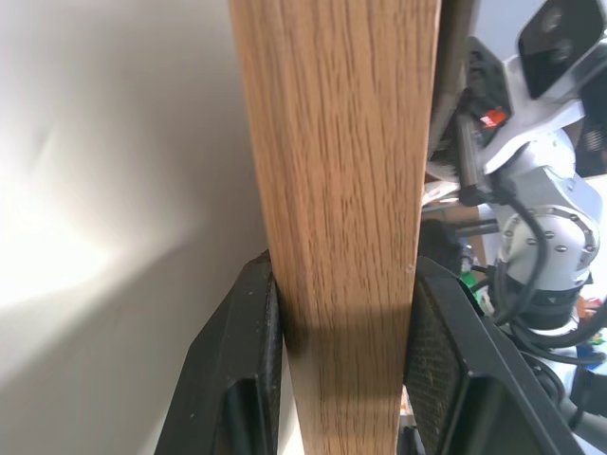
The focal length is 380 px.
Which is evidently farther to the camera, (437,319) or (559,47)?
(559,47)

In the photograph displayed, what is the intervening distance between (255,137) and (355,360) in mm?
48

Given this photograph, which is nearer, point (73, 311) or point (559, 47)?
point (73, 311)

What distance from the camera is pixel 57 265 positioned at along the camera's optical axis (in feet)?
0.245

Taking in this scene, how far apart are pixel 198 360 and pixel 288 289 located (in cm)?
2.0

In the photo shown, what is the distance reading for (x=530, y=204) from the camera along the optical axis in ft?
0.735

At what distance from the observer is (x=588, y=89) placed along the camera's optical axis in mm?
154

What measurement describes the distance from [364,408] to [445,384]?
0.094ft

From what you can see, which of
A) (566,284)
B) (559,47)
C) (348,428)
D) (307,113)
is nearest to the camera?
(307,113)

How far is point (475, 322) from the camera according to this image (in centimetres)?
6.3

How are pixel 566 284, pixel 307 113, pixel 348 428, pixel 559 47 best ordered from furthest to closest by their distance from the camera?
pixel 566 284
pixel 559 47
pixel 348 428
pixel 307 113

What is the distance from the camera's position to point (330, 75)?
0.181ft

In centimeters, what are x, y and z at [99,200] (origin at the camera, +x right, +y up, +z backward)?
(-4.6, 0.6, -8.4)

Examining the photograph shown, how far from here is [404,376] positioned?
0.080 metres

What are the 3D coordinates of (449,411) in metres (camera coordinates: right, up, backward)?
(0.024, -0.030, -0.061)

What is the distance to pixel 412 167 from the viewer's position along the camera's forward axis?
0.198ft

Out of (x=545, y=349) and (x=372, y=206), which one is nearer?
(x=372, y=206)

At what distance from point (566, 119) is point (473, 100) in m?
0.043

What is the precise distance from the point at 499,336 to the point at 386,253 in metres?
0.023

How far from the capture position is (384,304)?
0.230 ft

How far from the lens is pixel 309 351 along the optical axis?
2.97 inches

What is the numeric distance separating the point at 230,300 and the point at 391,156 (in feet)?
0.125

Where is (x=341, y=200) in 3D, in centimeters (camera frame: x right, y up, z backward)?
(0.6, 0.5, -6.2)
